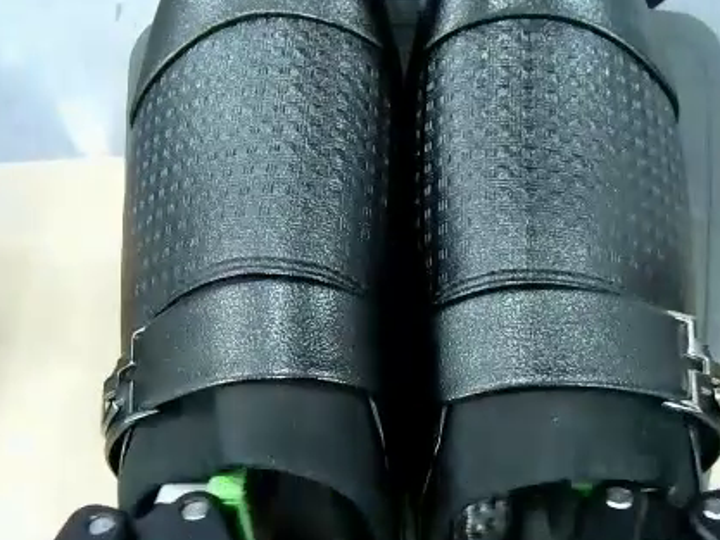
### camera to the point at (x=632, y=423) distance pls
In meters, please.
0.106 m or so.

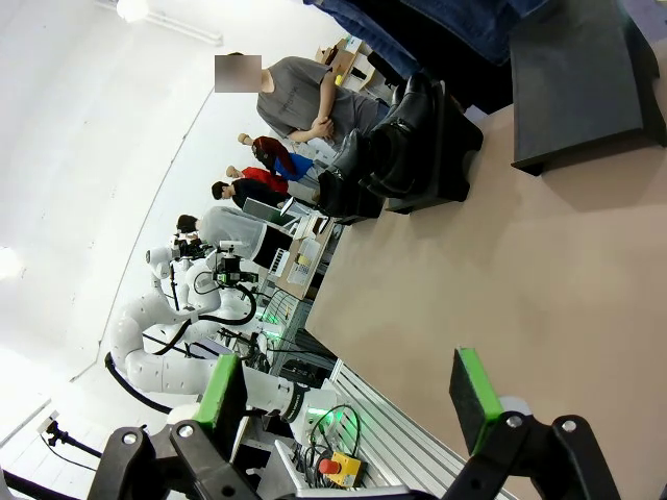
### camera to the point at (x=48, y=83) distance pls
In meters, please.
2.934 m or so.

